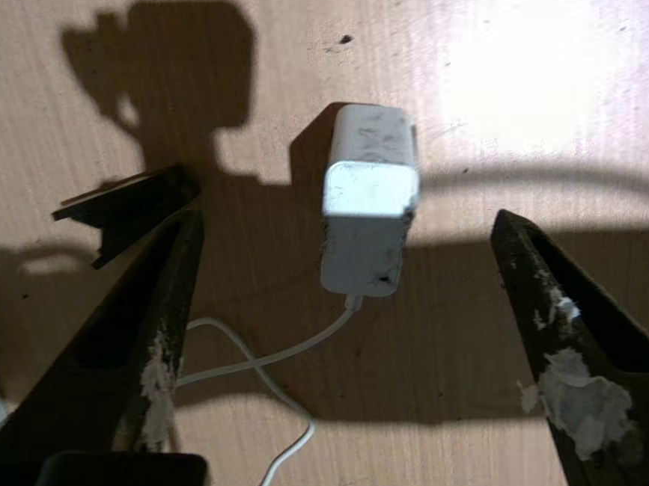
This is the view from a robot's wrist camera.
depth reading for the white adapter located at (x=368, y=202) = 16.0 cm
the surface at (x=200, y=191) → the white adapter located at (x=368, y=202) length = 10.3 cm
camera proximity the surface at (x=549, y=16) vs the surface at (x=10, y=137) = the surface at (x=549, y=16)
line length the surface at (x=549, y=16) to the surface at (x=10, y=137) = 25.0 cm
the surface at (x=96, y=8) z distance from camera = 21.2 cm
